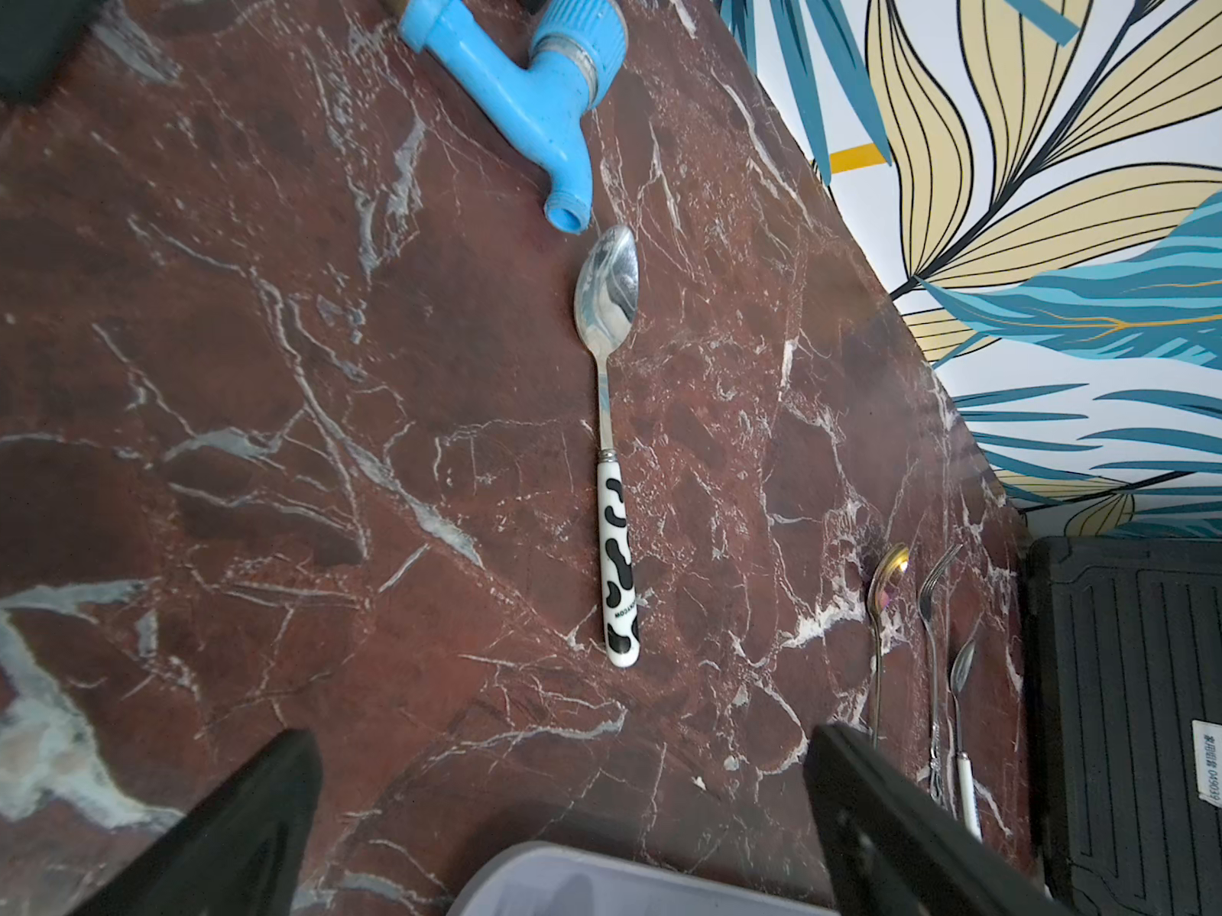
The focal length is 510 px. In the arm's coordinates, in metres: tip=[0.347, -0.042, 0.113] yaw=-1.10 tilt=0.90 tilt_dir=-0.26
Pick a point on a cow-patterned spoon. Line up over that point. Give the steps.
Cow-patterned spoon: at (610, 445)
Going straight down, the gripper lands at: (374, 658)
Error right in the image ≈ 0.100 m
Error up in the image ≈ 0.076 m
Image right, in the arm's axes = (cos(yaw), sin(yaw)) = (cos(-1.10), sin(-1.10)) = (0.454, -0.891)
Image up, in the arm's axes = (-sin(yaw), cos(yaw)) = (0.891, 0.454)
Move = error right × image right + error up × image up = 0.100 × (0.454, -0.891) + 0.076 × (0.891, 0.454) = (0.113, -0.055) m
New position = tip + move = (0.347, -0.042) + (0.113, -0.055) = (0.460, -0.097) m
Distance to move = √(0.113² + (-0.055)²) = 0.126 m
Lined up before the move (within 0.02 m)? 0.126 ≥ 0.02, so no
